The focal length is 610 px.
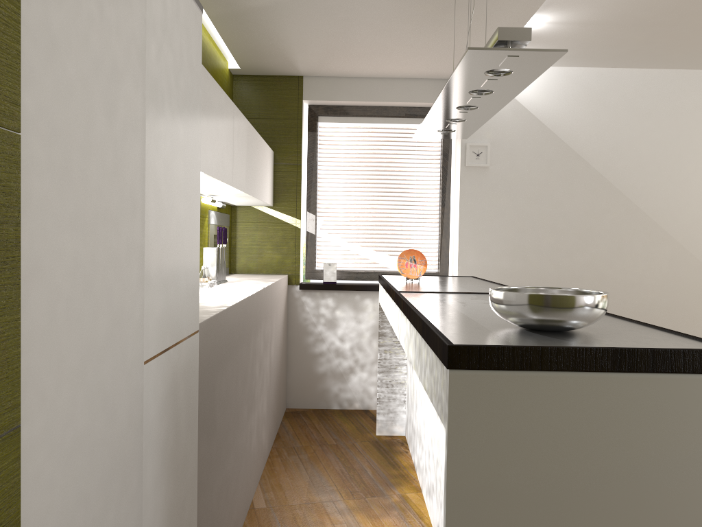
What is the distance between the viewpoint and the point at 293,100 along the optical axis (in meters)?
4.84

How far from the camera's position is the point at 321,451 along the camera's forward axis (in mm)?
3941

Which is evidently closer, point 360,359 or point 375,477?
point 375,477

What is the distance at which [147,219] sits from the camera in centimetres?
142

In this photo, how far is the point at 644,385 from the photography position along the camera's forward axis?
4.39ft

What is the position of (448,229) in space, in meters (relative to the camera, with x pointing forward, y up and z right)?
(5.05, 0.28, 0.81)

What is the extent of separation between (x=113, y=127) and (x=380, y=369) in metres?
3.31

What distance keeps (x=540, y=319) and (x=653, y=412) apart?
0.33 metres

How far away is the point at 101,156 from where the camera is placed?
3.75ft

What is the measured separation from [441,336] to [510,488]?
1.20 feet

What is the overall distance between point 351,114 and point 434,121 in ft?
6.54

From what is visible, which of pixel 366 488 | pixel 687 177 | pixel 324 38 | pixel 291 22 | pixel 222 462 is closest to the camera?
pixel 222 462

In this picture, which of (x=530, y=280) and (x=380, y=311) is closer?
(x=380, y=311)

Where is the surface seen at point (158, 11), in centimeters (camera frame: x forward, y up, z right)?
(147, 61, -47)

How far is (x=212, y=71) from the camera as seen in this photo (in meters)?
4.10

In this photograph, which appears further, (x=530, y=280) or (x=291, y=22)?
(x=530, y=280)

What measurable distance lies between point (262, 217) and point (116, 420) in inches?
146

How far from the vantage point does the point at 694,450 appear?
1345 millimetres

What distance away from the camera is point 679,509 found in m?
1.35

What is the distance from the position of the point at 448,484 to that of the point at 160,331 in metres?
0.79

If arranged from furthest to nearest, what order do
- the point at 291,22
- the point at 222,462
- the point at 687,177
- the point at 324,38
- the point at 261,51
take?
the point at 687,177 → the point at 261,51 → the point at 324,38 → the point at 291,22 → the point at 222,462

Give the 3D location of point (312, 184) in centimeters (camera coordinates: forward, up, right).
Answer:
(503, 65, -31)

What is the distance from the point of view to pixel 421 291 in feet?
9.15
